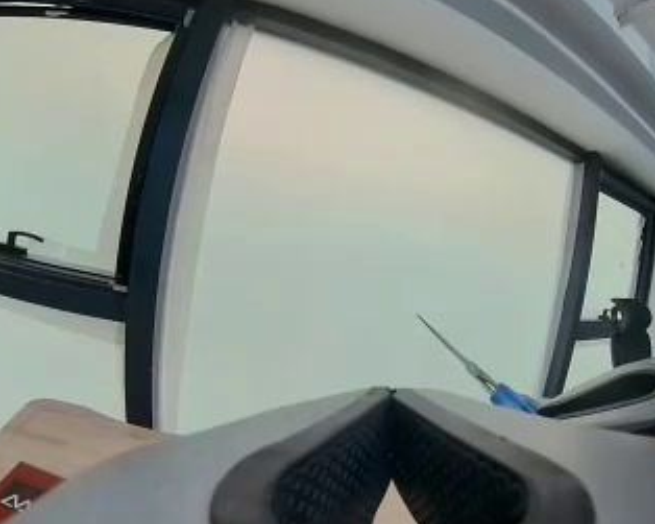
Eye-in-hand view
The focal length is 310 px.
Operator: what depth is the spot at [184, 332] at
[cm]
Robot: 88.5 cm
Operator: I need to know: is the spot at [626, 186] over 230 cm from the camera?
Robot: No
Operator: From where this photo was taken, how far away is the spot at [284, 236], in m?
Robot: 0.913 m
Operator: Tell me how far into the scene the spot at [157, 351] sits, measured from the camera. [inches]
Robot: 32.2 in
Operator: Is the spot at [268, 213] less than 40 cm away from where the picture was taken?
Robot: No
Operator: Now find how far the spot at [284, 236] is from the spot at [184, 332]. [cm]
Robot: 39.9 cm
